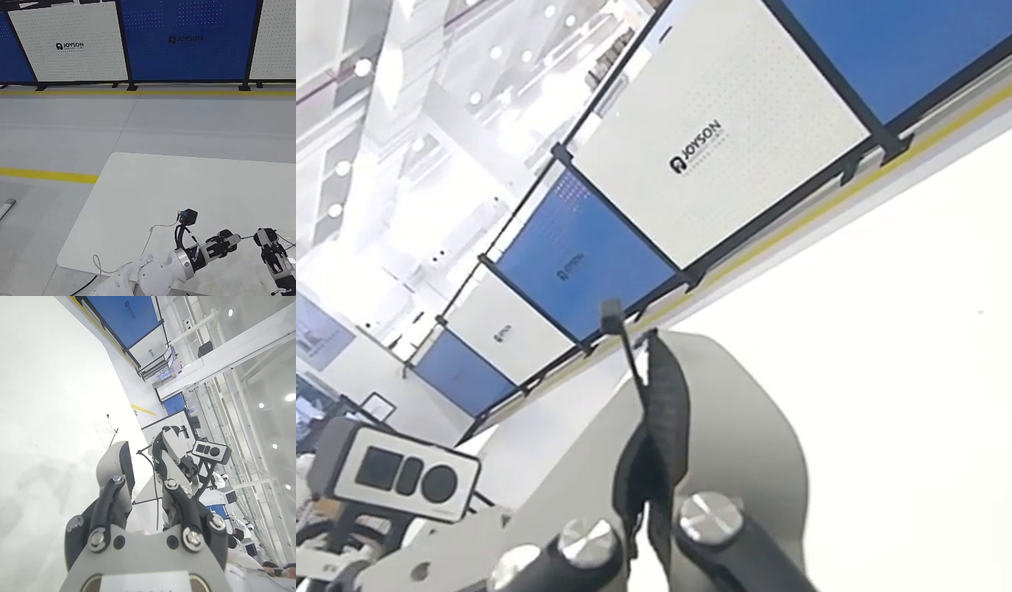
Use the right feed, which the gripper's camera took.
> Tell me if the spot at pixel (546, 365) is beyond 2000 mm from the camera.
Yes
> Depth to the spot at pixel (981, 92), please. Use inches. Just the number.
88
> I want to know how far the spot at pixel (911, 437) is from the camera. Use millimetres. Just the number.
307
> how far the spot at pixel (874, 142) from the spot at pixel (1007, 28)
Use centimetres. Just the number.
56
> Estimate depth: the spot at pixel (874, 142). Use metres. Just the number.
2.55
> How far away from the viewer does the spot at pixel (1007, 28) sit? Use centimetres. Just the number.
213
